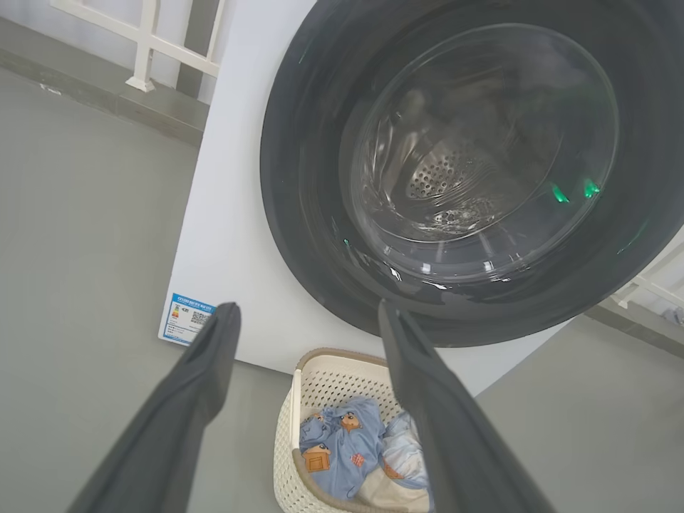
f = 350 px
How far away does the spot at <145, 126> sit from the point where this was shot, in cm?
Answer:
101.0 centimetres
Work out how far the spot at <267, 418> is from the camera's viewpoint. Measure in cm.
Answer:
55.5 centimetres
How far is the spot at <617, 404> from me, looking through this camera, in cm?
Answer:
110.2 centimetres
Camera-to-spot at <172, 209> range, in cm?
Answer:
82.2 centimetres
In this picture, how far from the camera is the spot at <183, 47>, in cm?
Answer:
94.9 centimetres
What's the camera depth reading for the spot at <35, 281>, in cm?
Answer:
52.6 centimetres
